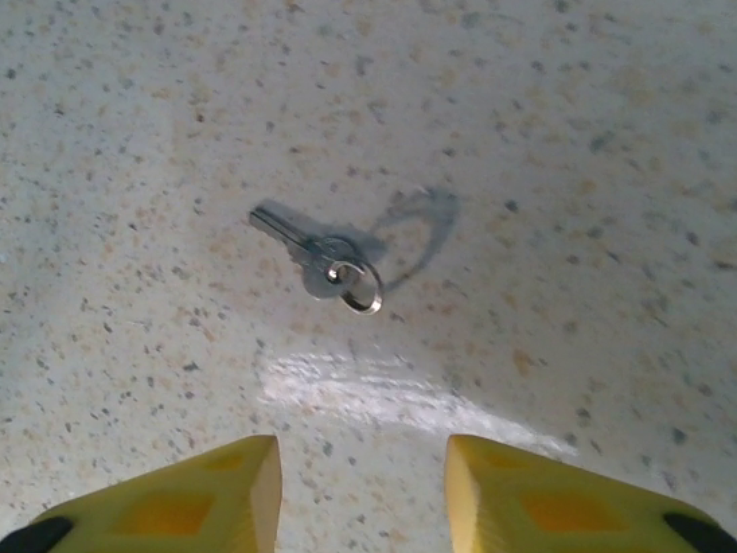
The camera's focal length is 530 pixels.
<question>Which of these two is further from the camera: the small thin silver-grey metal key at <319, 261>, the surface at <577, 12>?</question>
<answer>the small thin silver-grey metal key at <319, 261></answer>
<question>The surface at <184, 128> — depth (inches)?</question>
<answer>approx. 5.6 inches</answer>
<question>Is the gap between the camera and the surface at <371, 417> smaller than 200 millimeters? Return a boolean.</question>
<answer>true</answer>
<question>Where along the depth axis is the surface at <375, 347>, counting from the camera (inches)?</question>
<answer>approx. 5.2 inches</answer>
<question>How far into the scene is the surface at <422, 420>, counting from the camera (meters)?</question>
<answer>approx. 0.131 meters</answer>
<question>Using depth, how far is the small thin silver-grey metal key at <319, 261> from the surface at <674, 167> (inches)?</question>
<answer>approx. 3.1 inches</answer>
